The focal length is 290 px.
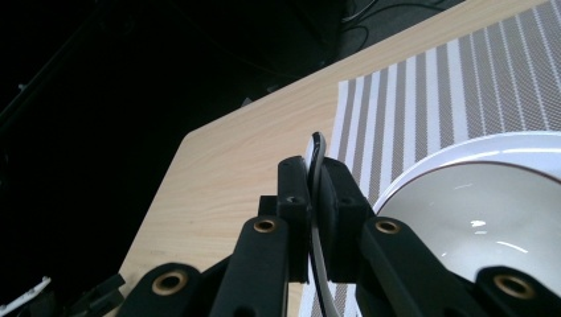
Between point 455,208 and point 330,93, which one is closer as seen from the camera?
point 455,208

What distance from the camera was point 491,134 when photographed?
23.9cm

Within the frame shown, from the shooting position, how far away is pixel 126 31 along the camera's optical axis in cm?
128.2

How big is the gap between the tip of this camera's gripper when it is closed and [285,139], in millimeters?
326

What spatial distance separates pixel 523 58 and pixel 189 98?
141.2cm

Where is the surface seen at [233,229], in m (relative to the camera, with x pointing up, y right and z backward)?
(-0.101, -0.066, -0.409)

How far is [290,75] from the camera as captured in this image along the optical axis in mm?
1655

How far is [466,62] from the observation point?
29.0 centimetres

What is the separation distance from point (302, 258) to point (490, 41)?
12.76 inches

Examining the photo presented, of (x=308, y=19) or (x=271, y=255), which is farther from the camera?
(x=308, y=19)

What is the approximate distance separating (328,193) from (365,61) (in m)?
0.370

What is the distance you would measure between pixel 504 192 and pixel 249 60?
5.039 feet

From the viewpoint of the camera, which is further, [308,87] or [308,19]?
[308,19]

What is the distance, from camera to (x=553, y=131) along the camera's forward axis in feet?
0.627

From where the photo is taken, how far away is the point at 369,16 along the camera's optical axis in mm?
1680

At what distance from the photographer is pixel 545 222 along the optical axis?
0.145 meters

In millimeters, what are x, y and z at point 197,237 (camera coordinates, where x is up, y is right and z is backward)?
(-127, -132, -462)

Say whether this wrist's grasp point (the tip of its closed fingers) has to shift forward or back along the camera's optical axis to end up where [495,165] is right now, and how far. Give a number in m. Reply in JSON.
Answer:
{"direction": "forward", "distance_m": 0.045}

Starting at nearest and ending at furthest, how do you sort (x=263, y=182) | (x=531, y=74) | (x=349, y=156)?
(x=531, y=74) → (x=349, y=156) → (x=263, y=182)

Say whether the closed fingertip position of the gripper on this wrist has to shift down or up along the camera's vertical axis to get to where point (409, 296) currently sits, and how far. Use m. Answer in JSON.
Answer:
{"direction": "down", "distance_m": 0.016}

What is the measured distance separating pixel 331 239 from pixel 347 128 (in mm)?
297

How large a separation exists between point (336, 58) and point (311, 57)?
158mm

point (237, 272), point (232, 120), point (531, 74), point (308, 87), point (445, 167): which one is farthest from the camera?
point (232, 120)

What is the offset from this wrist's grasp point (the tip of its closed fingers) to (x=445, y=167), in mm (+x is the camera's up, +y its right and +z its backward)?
(1, 93, -64)

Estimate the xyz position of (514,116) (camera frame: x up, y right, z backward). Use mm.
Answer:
(34, 192, -234)

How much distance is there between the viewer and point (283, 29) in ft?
4.945

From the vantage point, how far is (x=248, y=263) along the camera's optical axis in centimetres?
5.7
